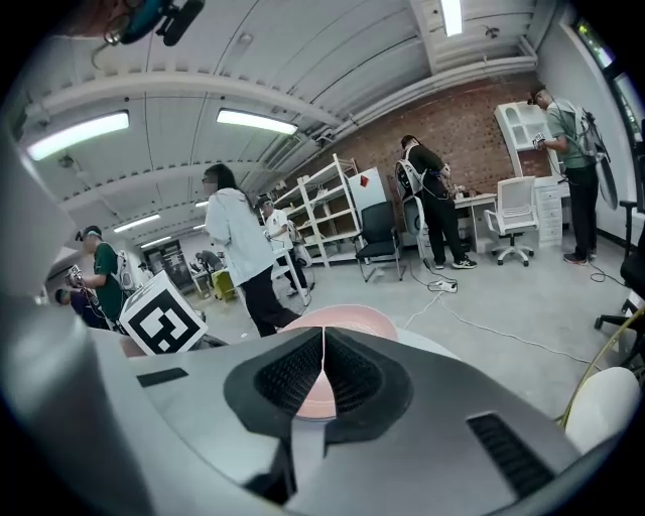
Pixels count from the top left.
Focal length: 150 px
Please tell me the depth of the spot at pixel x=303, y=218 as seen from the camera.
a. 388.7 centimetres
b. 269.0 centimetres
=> a.
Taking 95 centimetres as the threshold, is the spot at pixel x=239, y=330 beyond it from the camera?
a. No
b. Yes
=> b.
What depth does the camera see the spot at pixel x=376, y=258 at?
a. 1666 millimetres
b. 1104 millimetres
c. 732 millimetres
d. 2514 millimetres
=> d.
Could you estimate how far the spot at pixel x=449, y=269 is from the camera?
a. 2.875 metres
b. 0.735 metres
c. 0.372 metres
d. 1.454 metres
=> d.
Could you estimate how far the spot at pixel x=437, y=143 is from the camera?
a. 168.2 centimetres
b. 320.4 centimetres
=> a.
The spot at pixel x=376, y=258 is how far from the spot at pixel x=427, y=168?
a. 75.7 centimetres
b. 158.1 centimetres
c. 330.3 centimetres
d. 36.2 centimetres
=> b.
